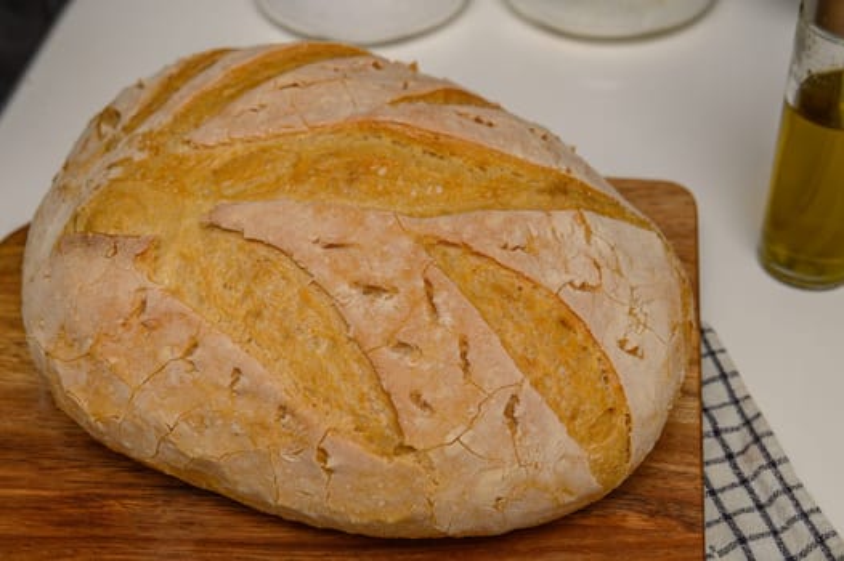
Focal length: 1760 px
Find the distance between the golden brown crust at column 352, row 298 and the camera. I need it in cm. It's 70.1 centimetres away.
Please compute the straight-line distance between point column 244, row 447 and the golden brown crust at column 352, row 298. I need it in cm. Close to 7.4 centimetres.
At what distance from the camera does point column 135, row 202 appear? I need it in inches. The camera is 29.3 inches from point column 135, row 202.
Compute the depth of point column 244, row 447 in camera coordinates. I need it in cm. It's about 70.6 centimetres away.
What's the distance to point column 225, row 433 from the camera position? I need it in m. About 0.708 metres.
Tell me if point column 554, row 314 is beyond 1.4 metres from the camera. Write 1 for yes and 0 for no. 0
